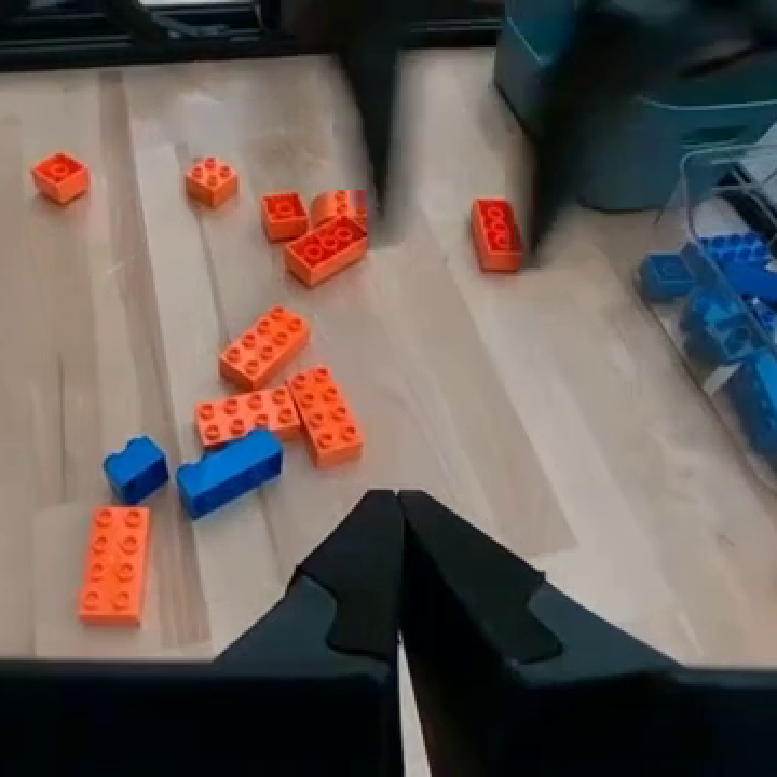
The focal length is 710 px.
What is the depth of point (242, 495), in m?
0.442
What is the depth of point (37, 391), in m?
0.470
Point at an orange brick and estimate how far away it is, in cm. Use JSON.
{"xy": [119, 536], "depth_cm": 40.0}
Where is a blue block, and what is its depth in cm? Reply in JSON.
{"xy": [242, 465], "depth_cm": 42.0}
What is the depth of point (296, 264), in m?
0.536
